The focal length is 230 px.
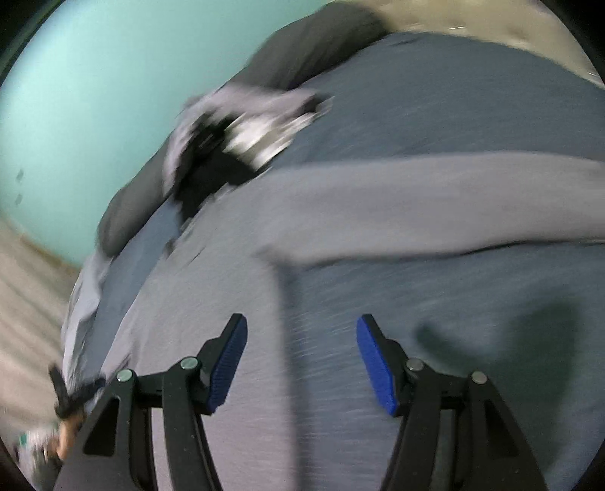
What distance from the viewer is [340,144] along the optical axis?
33.9 cm

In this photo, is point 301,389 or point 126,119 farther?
point 126,119

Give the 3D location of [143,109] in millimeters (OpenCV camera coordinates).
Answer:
(-823, -778, 811)

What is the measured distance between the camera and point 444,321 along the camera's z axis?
140 millimetres

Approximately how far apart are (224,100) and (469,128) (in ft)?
1.891

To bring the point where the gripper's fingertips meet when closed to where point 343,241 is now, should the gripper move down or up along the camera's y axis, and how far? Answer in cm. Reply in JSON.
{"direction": "up", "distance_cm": 5.4}

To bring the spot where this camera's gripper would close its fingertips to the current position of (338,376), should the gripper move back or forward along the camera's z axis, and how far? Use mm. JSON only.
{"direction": "forward", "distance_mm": 40}

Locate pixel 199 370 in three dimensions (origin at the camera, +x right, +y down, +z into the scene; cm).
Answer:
(-3.7, 4.1, 7.2)

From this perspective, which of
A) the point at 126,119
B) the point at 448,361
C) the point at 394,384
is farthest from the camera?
the point at 126,119

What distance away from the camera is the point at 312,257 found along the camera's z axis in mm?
254

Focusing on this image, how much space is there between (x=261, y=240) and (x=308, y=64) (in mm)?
675

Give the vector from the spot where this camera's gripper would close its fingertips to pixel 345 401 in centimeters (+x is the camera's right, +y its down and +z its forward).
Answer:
(3.3, 7.4, 2.4)

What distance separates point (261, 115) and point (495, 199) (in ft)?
1.700

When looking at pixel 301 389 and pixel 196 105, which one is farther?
pixel 196 105

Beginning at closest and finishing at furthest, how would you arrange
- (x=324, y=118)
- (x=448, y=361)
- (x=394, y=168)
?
(x=448, y=361)
(x=394, y=168)
(x=324, y=118)

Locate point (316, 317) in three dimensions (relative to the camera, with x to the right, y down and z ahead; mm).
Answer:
(14, 57, 217)

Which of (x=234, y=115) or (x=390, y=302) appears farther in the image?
(x=234, y=115)

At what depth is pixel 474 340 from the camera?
0.118 metres

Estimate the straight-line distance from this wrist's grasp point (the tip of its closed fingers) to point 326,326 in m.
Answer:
0.083

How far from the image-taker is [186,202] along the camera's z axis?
49.0cm

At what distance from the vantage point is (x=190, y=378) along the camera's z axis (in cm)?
6.6

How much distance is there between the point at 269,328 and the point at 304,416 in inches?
3.97

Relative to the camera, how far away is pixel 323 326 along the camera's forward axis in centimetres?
20.6

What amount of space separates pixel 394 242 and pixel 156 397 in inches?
8.07

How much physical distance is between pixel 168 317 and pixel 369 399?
0.376m

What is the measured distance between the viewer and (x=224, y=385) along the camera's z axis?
77mm

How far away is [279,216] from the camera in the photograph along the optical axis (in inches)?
11.95
